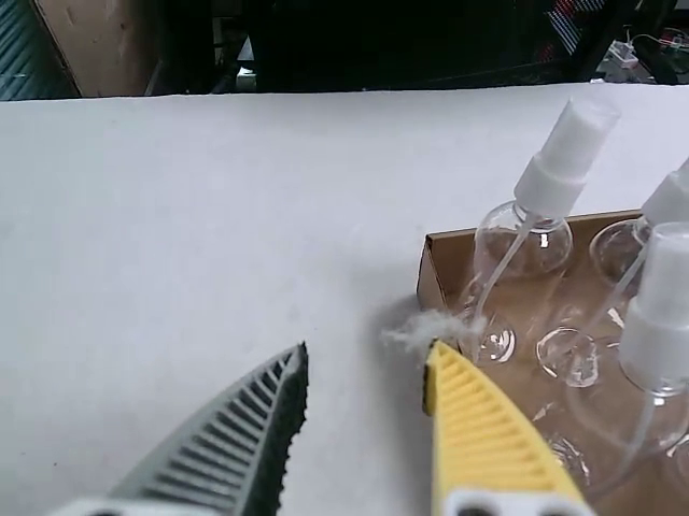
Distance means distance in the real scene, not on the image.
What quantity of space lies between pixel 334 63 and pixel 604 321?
44.7cm

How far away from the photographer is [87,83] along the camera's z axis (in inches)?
40.53

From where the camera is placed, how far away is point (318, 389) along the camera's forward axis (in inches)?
10.25

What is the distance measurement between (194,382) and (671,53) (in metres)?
1.94

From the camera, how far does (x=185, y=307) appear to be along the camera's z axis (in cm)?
29.5

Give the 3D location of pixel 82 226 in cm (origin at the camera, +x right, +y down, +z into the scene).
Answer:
(-18.2, -2.3, 33.9)

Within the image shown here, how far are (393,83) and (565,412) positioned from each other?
0.46 meters

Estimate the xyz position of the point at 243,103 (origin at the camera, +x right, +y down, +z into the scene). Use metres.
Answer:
(-0.090, -0.139, 0.435)

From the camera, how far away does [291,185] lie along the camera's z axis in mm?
366

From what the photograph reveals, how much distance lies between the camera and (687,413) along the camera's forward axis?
6.56 inches

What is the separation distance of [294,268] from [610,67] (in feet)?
5.50

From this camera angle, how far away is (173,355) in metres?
0.27

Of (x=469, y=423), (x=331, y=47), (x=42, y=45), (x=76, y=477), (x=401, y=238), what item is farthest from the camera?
(x=42, y=45)

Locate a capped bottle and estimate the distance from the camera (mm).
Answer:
(528, 238), 206 mm

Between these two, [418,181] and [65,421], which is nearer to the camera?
[65,421]

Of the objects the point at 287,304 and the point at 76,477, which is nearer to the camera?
the point at 76,477

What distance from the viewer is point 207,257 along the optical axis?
321 mm

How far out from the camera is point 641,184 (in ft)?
1.16
